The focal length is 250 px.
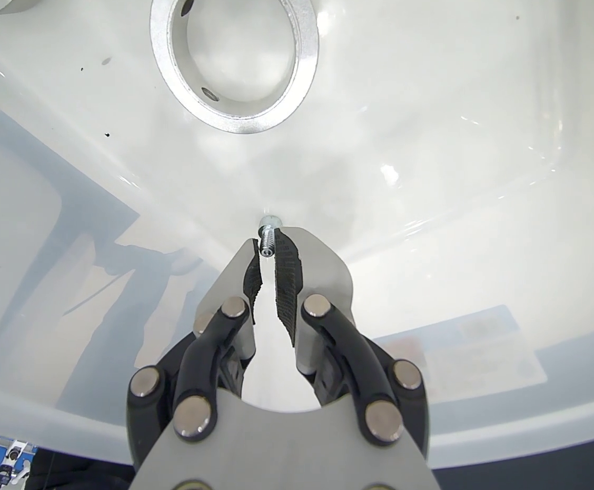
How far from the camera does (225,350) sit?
0.074 meters

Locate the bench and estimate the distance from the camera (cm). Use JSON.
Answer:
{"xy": [441, 135], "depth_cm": 10.2}

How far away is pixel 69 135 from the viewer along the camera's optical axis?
98 millimetres

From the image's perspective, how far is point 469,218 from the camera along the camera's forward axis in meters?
0.133

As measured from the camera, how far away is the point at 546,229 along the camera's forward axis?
13.9cm

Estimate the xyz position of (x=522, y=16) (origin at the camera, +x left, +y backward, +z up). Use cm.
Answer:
(-7.4, -7.3, 7.5)

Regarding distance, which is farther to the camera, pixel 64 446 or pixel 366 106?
pixel 366 106

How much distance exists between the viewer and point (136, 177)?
113 mm

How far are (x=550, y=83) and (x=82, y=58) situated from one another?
17.0 cm

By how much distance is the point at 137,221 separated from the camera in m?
0.130

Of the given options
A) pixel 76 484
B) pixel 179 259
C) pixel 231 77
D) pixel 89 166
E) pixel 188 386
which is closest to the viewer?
pixel 188 386

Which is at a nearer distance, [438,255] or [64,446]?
[64,446]

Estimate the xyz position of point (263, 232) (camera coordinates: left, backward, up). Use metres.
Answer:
(0.018, -0.128, 0.006)

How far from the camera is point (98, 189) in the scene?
4.57 inches

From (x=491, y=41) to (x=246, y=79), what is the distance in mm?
85

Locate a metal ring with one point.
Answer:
[233,123]

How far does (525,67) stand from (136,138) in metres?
0.151

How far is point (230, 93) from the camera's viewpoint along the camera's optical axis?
0.091 meters

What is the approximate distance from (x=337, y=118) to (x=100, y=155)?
0.101 meters
